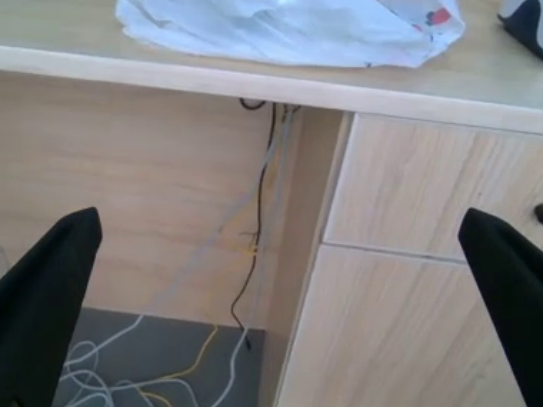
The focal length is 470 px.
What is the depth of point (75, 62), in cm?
29.8
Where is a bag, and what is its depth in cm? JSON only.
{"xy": [333, 20], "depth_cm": 27.0}
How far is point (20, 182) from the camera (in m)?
1.031
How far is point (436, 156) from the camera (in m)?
0.339
